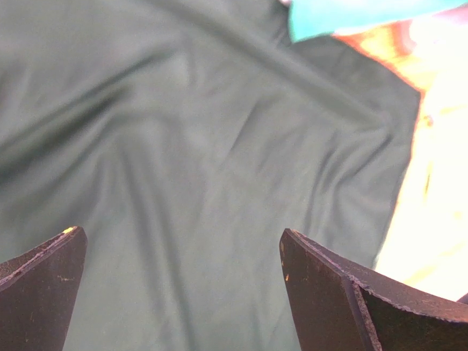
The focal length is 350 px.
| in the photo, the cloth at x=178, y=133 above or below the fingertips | above |
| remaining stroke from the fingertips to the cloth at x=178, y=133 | 15cm |
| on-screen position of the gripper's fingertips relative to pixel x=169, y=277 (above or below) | above |
